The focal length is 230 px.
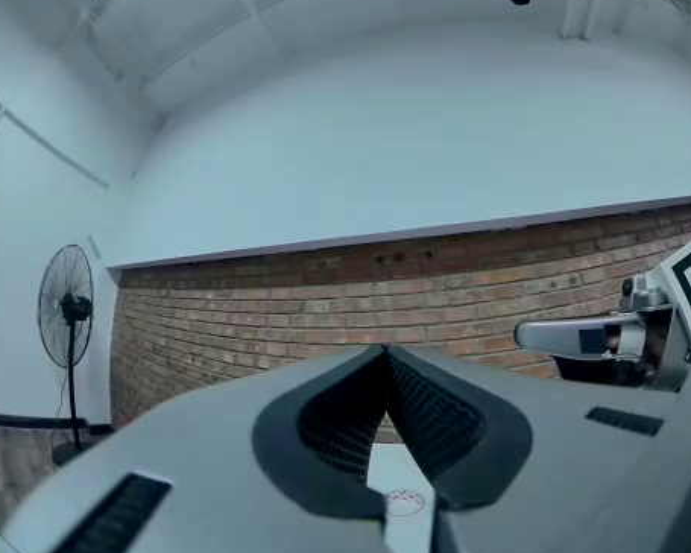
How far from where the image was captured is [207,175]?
129.8 cm

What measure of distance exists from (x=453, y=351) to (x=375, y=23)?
89.12 inches

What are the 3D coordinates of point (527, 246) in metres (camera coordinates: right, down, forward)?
(0.696, -0.090, 0.705)

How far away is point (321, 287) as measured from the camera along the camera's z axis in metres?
0.999

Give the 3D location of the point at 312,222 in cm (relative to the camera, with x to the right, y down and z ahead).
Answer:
(-13.8, -21.3, 91.1)

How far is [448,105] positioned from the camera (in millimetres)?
799

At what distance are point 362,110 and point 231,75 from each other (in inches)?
67.33

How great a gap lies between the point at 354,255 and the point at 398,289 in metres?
0.237

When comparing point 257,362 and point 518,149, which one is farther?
point 257,362

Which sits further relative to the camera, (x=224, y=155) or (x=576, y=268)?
(x=224, y=155)

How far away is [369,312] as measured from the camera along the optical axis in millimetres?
898

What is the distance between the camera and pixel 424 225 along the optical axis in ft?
2.424

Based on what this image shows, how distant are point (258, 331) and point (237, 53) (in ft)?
7.395

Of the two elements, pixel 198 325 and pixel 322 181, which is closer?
pixel 322 181

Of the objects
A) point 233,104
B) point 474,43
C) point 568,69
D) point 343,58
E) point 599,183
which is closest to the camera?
point 599,183

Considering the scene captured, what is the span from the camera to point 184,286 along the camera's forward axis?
4.510 ft

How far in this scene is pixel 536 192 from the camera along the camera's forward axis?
60.0cm

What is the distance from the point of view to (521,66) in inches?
26.93

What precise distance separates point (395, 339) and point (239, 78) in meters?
2.500

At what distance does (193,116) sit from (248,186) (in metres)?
1.530

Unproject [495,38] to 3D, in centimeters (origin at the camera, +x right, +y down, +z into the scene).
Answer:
(91.1, -151.8, 76.9)

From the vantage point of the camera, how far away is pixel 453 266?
2.653ft

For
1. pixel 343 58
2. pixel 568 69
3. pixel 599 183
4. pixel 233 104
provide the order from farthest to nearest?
pixel 233 104, pixel 343 58, pixel 568 69, pixel 599 183
